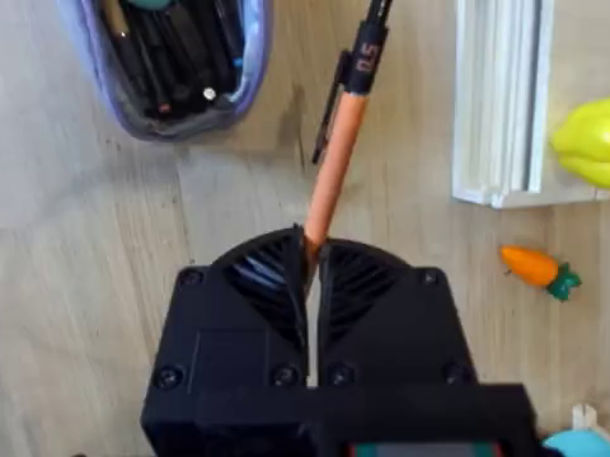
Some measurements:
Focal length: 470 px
What distance separates the orange pen seen at <342, 140> from the camera? -> 16.8 cm, roughly.
Straight-line distance, the yellow pepper toy seen at <609, 137> to point <1, 437>? -> roughly 44.9 cm
From the camera, how far is the yellow pepper toy seen at <609, 137>? -> I'd say 28.9 cm.
does the camera sit more than 90 cm from the small carrot toy seen at <539, 269> -> no
How far apart, point to point, are the white tray seen at <507, 102> and the orange pen seen at <342, 140>? -> It's about 24.0 cm.
